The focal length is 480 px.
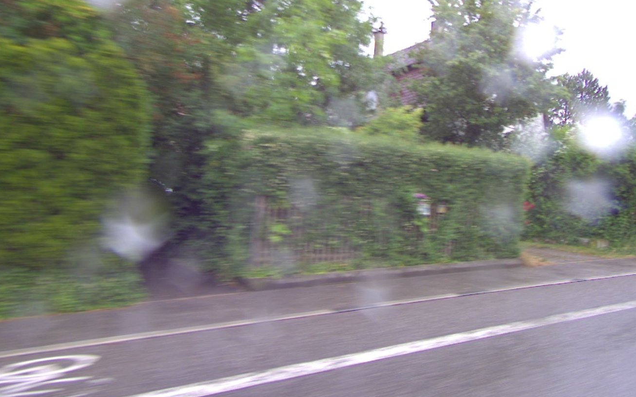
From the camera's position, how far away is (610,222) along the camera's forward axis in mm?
14455

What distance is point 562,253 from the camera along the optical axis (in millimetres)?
12993

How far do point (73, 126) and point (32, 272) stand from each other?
1766 millimetres

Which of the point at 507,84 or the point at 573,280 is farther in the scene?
the point at 507,84

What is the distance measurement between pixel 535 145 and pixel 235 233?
12783mm

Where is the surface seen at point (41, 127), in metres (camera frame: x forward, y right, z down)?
(5.66, -3.36, -0.83)

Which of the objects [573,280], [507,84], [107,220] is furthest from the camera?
[507,84]

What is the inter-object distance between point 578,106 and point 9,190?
181ft

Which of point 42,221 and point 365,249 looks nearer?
point 42,221

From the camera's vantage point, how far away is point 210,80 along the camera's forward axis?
9.28 meters

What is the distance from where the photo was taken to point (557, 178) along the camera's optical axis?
609 inches

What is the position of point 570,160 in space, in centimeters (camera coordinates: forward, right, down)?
(1519, 772, -111)

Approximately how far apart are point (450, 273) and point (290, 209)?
3595mm

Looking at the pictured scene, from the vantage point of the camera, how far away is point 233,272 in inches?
293

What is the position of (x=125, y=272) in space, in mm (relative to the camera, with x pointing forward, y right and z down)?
(6259, -2557, 937)

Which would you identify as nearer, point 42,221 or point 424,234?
point 42,221

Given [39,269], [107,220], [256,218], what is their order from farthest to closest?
[256,218] → [107,220] → [39,269]

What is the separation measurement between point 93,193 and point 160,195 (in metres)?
5.65

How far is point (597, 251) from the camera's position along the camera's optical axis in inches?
546

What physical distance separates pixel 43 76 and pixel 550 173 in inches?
582

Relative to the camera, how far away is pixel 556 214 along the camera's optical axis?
51.5 ft

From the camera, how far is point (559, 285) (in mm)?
8380

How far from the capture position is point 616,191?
583 inches
